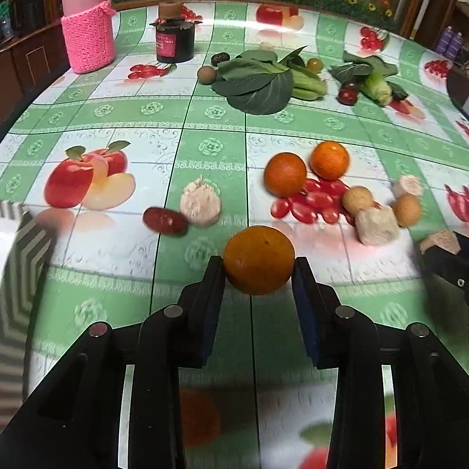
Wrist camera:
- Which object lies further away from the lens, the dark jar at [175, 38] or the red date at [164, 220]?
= dark jar
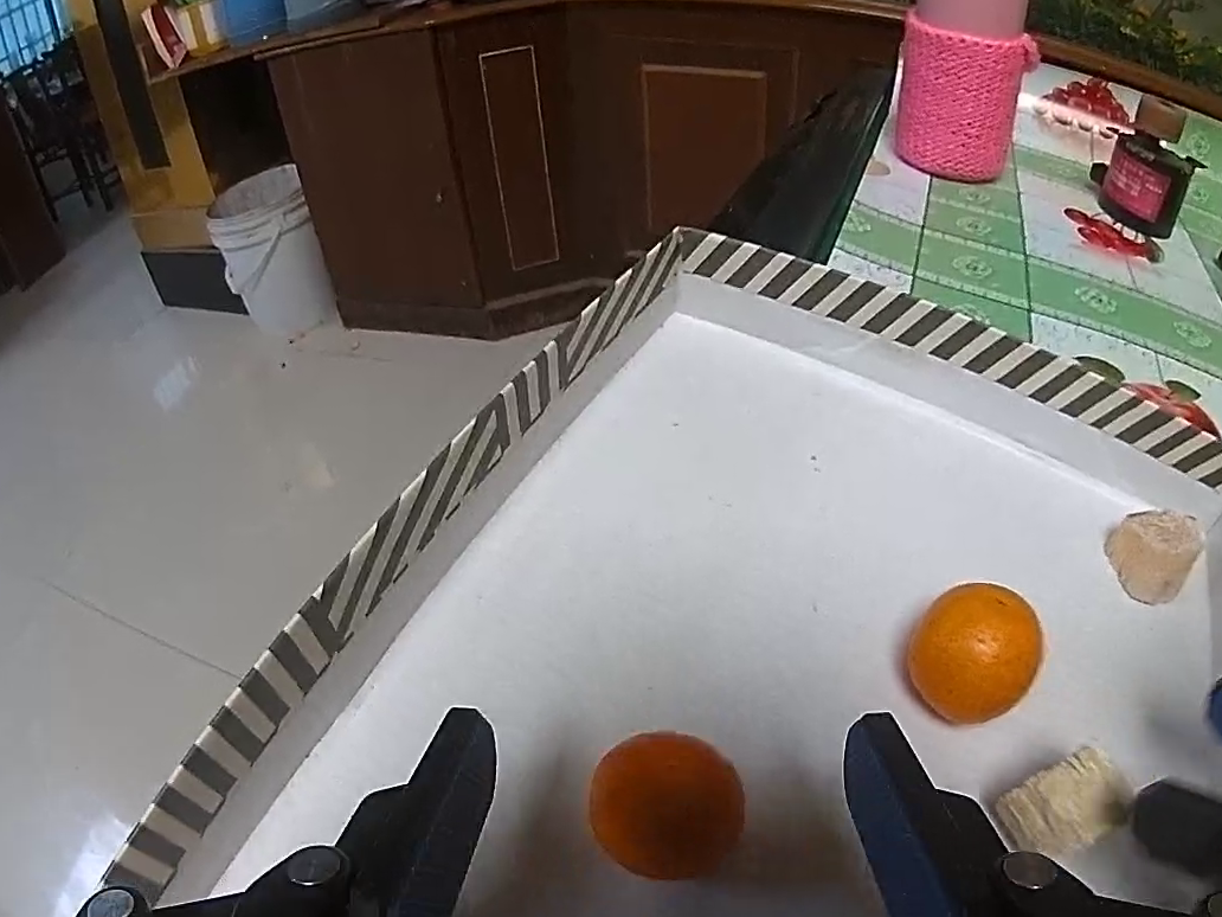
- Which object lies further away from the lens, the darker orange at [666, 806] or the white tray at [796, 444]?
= white tray
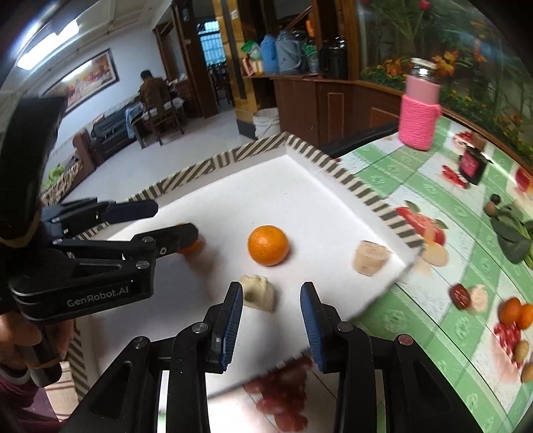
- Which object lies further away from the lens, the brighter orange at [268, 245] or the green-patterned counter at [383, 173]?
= green-patterned counter
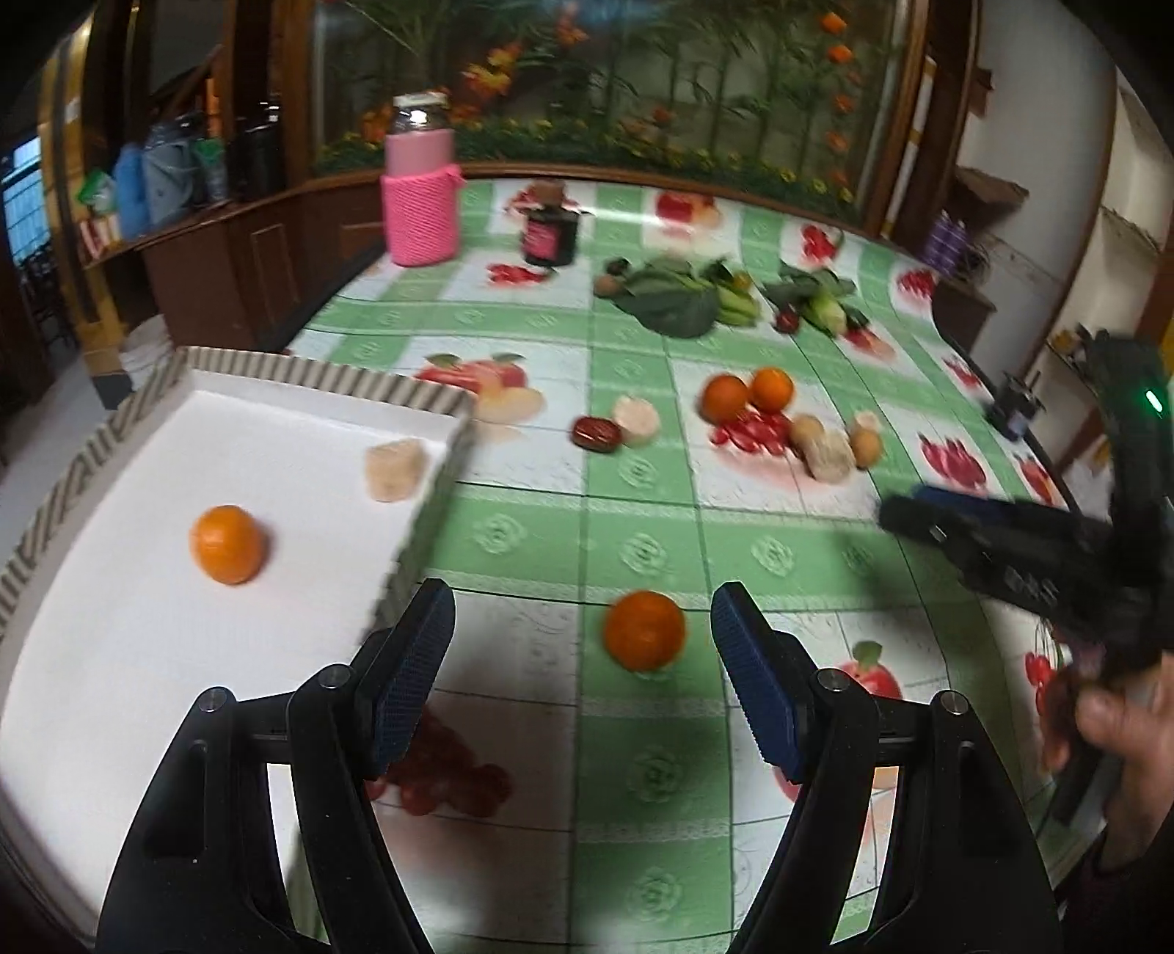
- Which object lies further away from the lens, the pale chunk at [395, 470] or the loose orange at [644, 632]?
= pale chunk
